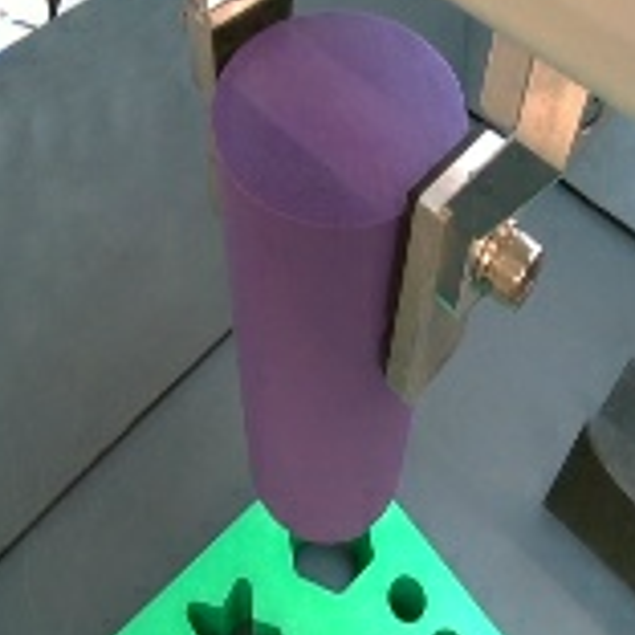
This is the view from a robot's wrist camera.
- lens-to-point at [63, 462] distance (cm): 43.3
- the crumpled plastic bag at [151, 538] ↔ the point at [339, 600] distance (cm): No crumpled plastic bag visible
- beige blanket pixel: Not in frame
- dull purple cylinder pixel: [307, 319]
